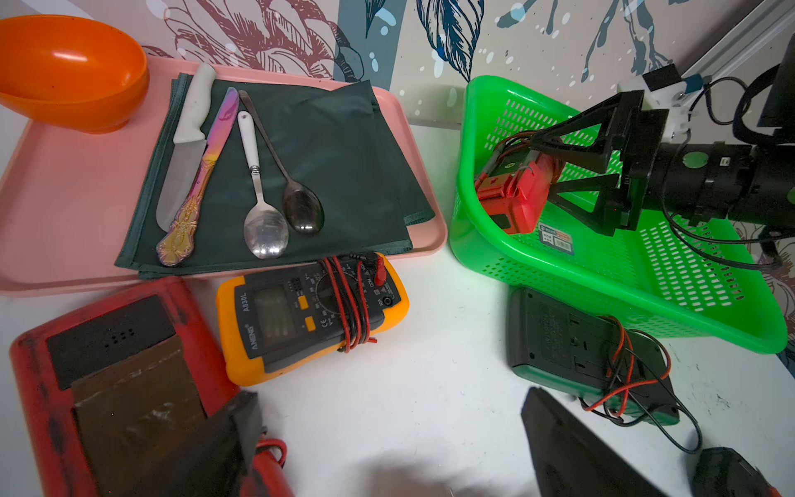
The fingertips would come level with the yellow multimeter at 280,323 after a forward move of 3 inches.
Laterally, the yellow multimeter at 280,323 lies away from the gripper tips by 3 inches to the left.
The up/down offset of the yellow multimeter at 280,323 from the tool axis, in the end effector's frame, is 2 inches down.
